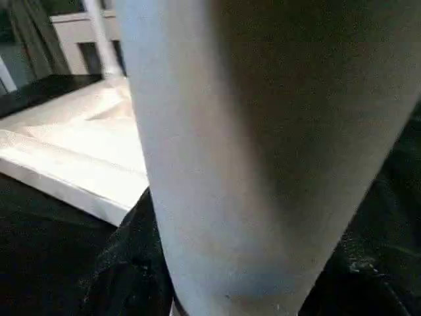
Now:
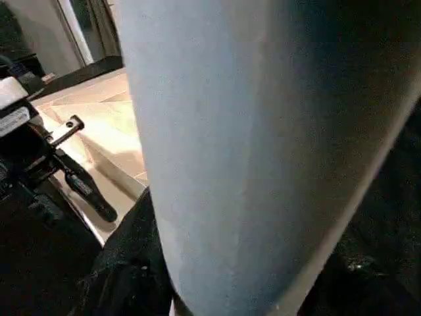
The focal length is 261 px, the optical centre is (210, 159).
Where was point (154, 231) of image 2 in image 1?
on the gripper
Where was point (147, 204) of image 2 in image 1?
on the gripper
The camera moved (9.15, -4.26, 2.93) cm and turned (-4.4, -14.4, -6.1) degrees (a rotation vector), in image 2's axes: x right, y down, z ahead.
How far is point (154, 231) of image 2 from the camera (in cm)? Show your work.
Match in image 1: it moves with the camera, so can't triangulate
Estimated depth ≈ 8.1 cm
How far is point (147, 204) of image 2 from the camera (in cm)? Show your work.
Match in image 1: it moves with the camera, so can't triangulate
Estimated depth ≈ 9.0 cm
